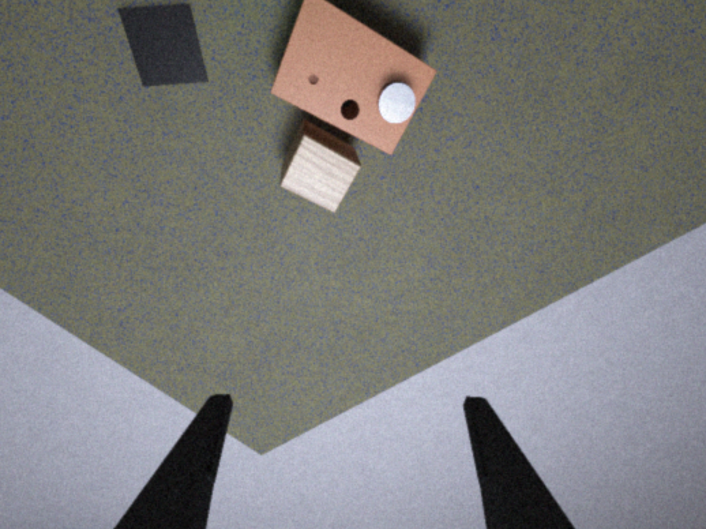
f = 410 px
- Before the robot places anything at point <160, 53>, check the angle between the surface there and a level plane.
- About 0 degrees
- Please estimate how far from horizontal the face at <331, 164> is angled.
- About 0 degrees
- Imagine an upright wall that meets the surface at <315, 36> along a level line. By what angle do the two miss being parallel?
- About 90 degrees
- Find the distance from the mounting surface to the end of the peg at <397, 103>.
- About 1.1 centimetres
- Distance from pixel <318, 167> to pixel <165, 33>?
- About 15.3 centimetres
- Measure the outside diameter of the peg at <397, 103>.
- About 2.8 centimetres
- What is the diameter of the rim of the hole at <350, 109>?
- About 1.5 centimetres
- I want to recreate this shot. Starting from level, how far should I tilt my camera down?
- About 58 degrees
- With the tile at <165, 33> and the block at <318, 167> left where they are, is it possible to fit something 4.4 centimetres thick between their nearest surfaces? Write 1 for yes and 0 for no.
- 1
